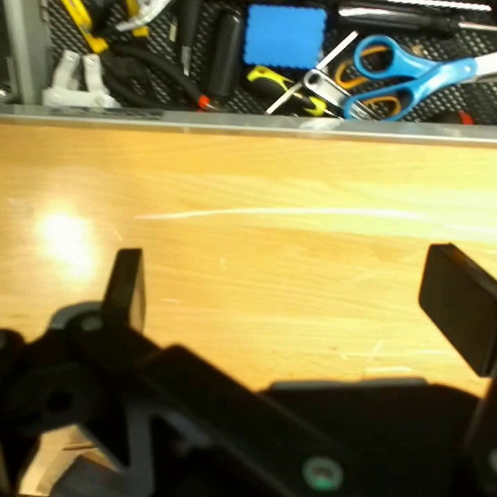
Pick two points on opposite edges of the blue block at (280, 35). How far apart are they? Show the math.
Physical span: about 6.3 cm
Edges: (246, 33), (323, 39)
Span in pixels = sqrt((323 - 246)^2 + (39 - 33)^2) = 77 px
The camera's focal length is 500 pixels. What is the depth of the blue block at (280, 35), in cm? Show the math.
Distance = focal length * physical span / span in pixels = 500 * 6.3 / 77 = 40.9 cm
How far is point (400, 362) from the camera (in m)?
0.461
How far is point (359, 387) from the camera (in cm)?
9.6
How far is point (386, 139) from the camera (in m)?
0.375
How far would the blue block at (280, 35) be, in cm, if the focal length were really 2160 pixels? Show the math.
Distance = focal length * physical span / span in pixels = 2160 * 6.3 / 77 = 176.7 cm
